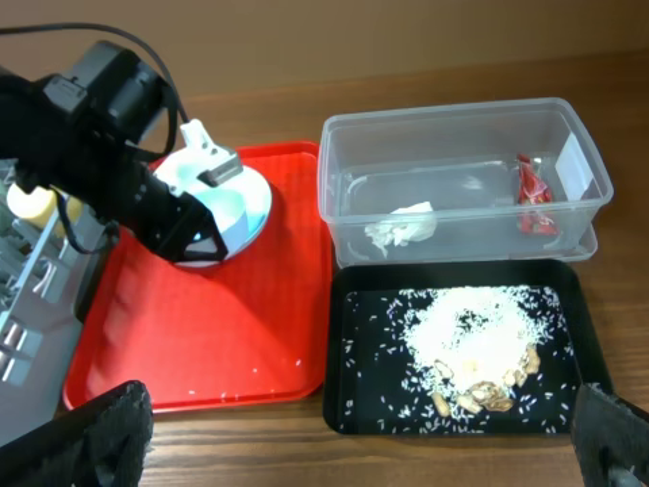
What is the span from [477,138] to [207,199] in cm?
37.5

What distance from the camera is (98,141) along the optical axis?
37.0 cm

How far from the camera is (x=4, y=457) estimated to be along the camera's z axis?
2.56 inches

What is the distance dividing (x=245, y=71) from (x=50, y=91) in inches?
20.27

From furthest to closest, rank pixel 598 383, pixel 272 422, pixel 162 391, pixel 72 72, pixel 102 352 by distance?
pixel 102 352
pixel 162 391
pixel 272 422
pixel 598 383
pixel 72 72

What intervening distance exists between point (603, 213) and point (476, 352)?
10.37 inches

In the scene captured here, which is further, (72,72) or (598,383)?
(598,383)

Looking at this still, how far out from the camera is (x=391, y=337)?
1.557 ft

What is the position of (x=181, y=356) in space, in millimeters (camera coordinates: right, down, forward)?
(-159, 127, 507)

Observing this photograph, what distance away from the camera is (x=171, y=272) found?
0.586m

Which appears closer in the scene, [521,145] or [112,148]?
[112,148]

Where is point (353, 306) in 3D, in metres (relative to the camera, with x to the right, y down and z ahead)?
(0.035, 0.072, 0.505)

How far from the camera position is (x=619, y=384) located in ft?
1.322

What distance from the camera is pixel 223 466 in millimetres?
428

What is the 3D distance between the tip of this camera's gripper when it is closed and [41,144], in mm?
336

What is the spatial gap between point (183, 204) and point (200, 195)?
187 millimetres

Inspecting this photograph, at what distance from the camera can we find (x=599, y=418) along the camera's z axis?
0.080 metres

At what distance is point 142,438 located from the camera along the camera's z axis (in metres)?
0.096

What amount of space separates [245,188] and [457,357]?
0.367 m

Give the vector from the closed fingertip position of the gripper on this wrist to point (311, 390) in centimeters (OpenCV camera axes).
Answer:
(-2.0, 11.5, 35.5)

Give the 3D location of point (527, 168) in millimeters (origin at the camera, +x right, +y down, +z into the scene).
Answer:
(275, -101, 570)

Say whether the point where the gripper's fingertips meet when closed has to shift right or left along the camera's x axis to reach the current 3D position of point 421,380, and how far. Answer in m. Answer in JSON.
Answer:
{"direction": "right", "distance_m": 0.091}

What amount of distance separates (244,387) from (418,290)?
219mm

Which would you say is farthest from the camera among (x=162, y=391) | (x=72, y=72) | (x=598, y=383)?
(x=162, y=391)

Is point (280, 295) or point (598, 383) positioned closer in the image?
point (598, 383)

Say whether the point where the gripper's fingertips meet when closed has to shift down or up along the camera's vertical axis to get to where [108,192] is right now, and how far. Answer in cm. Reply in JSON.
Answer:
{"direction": "up", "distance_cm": 7.8}

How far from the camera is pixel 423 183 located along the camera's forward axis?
23.90 inches
